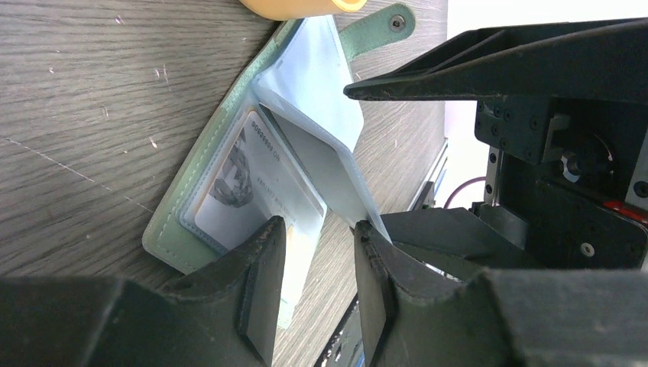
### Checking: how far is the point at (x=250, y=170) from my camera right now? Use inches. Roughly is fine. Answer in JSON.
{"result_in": 5}

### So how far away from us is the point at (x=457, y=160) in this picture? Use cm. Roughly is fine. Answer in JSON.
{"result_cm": 72}

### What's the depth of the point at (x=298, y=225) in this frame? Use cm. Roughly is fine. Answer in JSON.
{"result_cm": 17}

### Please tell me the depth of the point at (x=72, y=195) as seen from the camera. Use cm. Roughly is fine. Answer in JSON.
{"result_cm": 9}

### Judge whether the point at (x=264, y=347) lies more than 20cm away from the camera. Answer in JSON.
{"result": false}

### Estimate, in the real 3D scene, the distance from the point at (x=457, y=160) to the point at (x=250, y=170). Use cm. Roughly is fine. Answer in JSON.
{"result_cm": 67}

